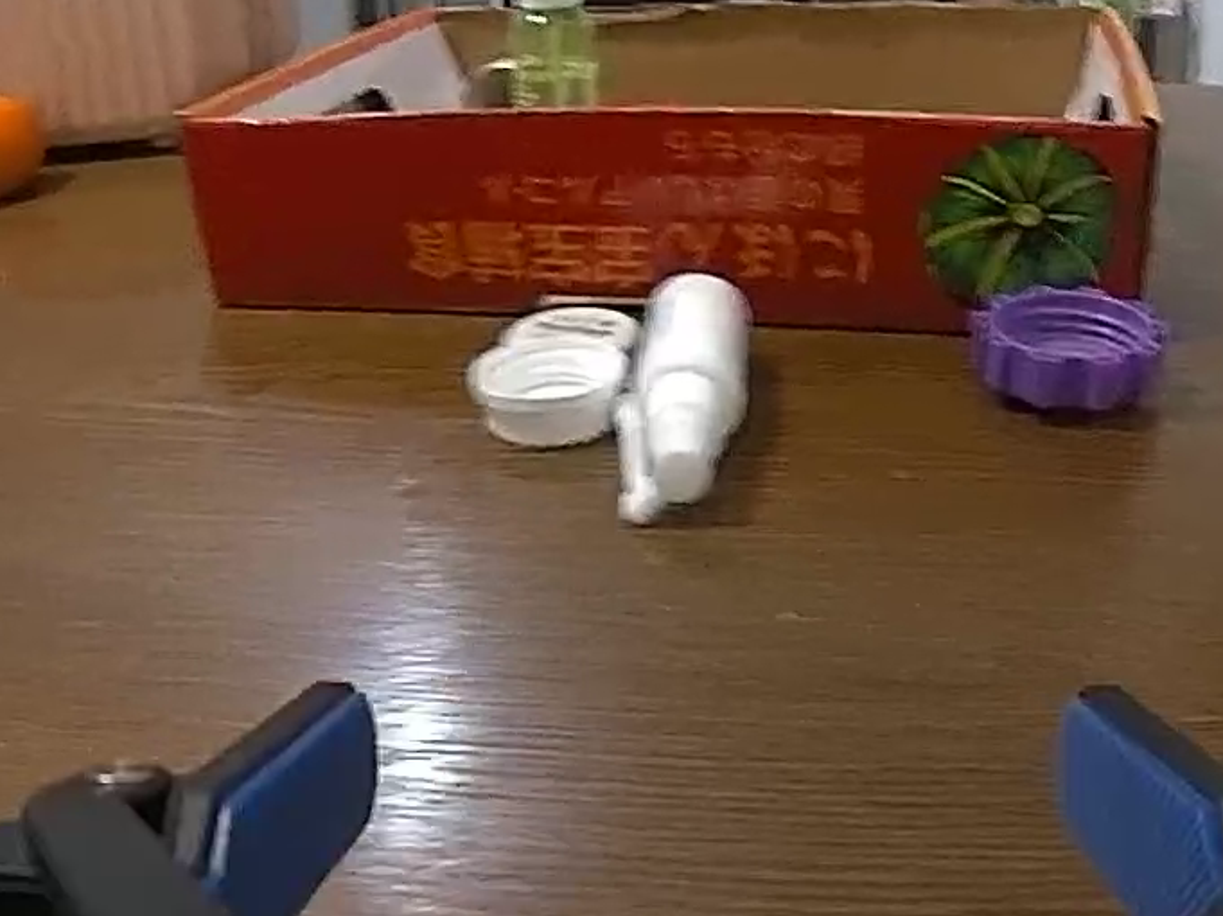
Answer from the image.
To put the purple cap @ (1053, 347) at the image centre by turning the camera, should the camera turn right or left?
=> right
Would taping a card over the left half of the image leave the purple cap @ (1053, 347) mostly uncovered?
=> yes
